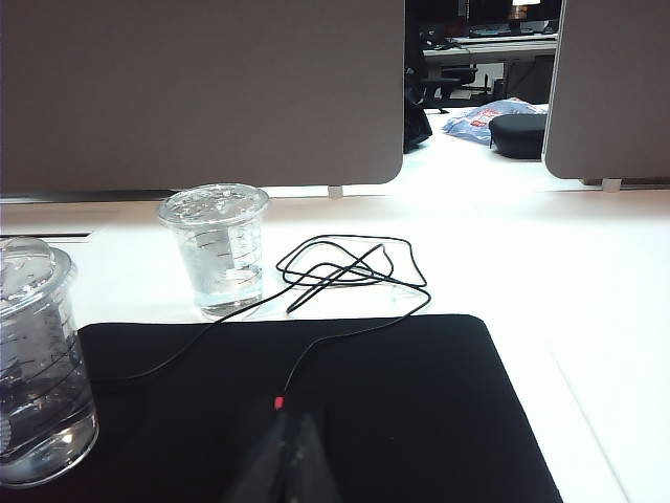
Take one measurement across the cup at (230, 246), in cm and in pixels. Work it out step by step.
Physical span: about 11.4 cm
Opposite edges: (204, 186), (254, 301)
Span in the image = sqrt((254 - 204)^2 + (301 - 186)^2) = 125 px
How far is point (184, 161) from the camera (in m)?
0.70
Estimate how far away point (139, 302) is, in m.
0.47
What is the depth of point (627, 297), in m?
0.44
